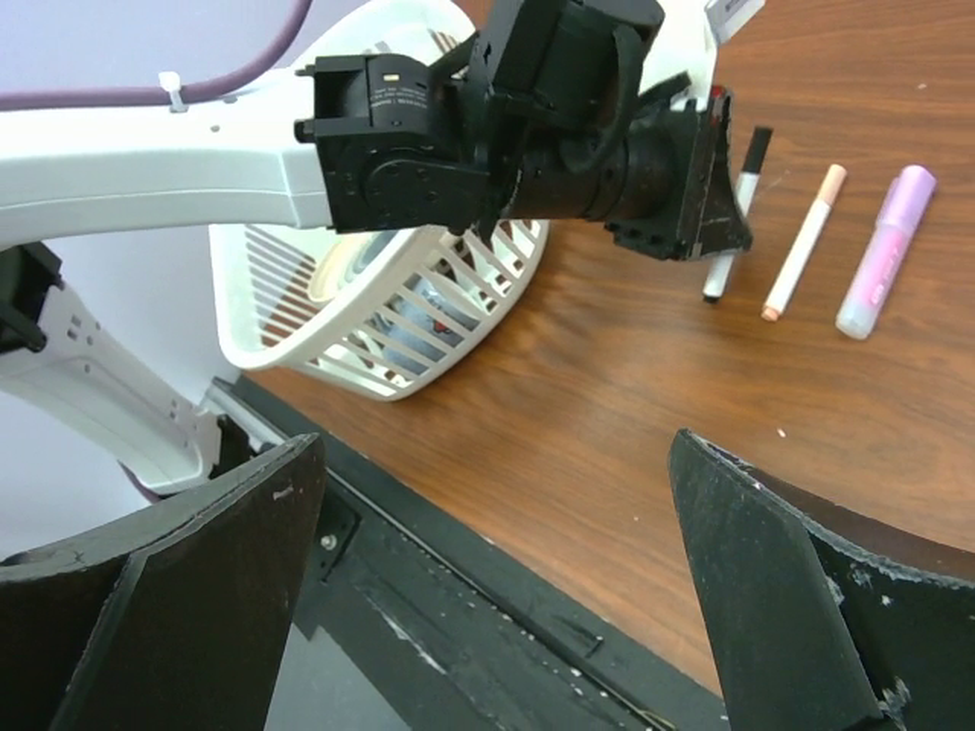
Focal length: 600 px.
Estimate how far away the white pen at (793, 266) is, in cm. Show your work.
Actual size ≈ 12.5 cm
Endpoints: (768, 321), (840, 166)
Size in pixels = √((840 − 768)² + (321 − 166)²) = 171 px
Distance = focal length × actual size ÷ size in pixels = 600 × 12.5 ÷ 171 = 43.9 cm
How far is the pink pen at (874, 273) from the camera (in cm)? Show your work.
Actual size ≈ 11.7 cm
Endpoints: (848, 334), (921, 168)
Size in pixels = √((921 − 848)² + (334 − 168)²) = 181 px
Distance = focal length × actual size ÷ size in pixels = 600 × 11.7 ÷ 181 = 38.8 cm
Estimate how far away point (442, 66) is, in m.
0.30
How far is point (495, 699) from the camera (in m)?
0.42
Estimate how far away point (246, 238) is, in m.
0.65
